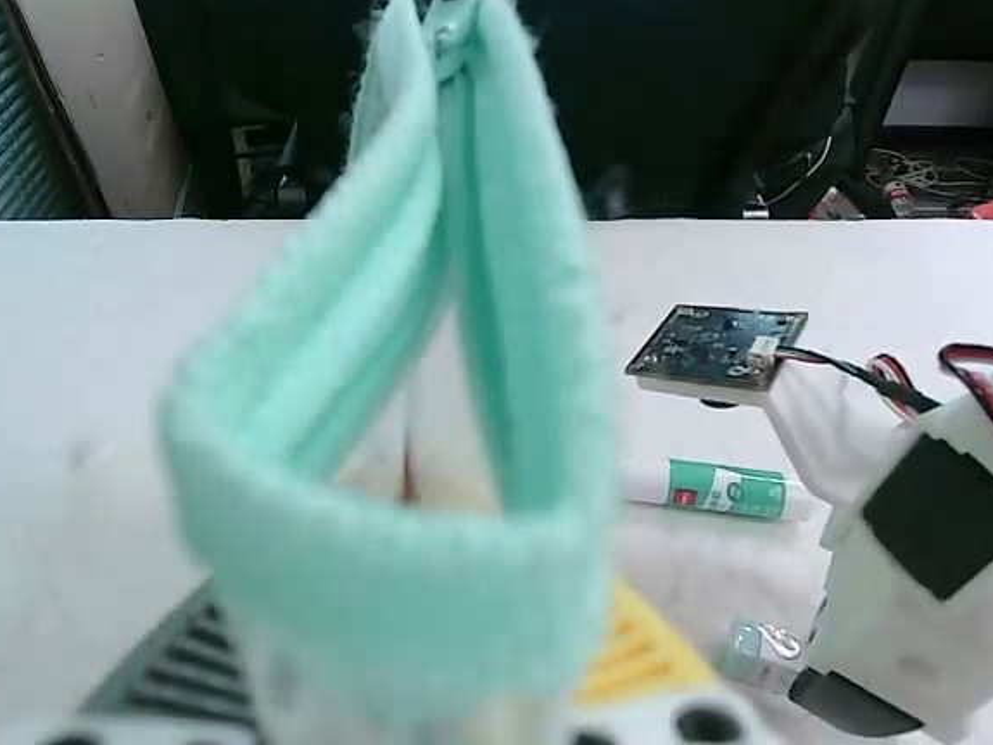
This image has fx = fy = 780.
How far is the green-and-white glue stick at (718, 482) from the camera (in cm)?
33.7
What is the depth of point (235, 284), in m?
0.461
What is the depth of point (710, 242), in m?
0.505
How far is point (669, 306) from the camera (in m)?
0.453
